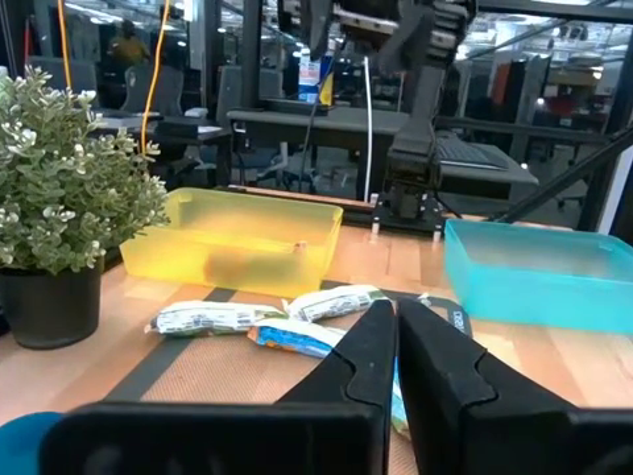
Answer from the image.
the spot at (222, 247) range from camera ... 0.48 meters
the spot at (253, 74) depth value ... 1.08 meters
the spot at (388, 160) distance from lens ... 0.71 meters
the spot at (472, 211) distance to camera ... 1.04 meters
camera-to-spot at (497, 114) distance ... 3.03 meters
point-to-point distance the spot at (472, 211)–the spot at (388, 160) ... 0.42 meters
